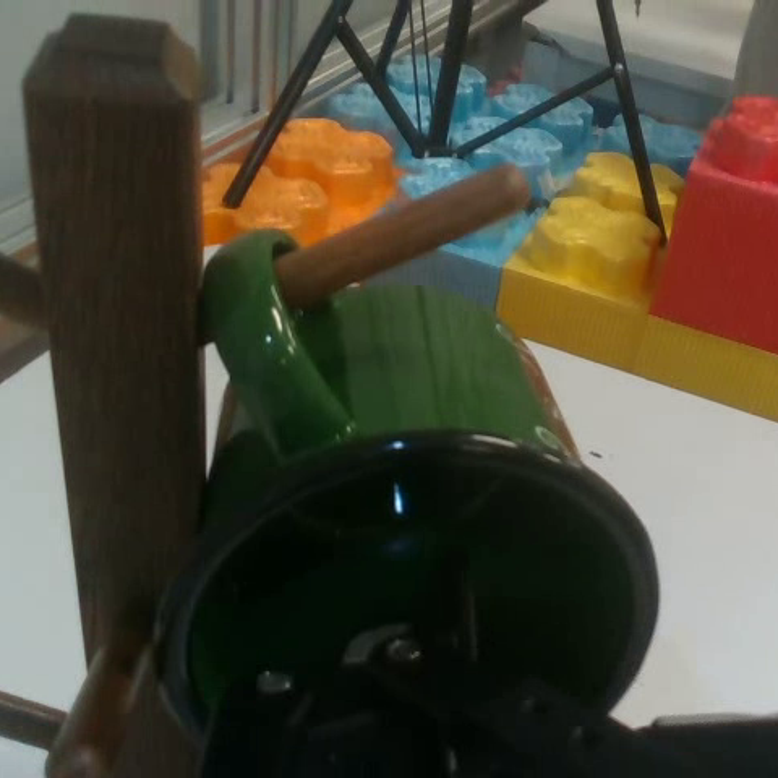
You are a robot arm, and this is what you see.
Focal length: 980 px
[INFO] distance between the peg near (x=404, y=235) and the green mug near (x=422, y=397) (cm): 3.1
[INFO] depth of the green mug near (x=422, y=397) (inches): 7.2
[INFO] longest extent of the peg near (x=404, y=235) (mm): 49
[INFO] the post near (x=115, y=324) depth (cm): 16.5
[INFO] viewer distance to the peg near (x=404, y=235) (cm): 17.2
